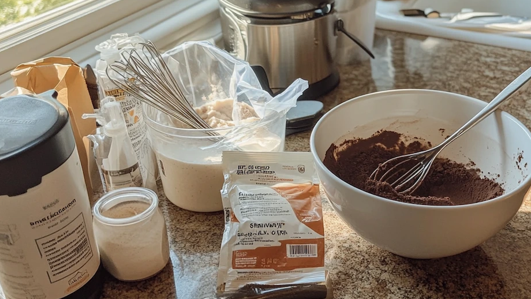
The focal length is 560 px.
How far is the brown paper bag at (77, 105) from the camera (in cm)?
68.0
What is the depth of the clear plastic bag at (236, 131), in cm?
66.1
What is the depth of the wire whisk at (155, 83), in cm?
66.6
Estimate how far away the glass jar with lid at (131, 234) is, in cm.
56.5
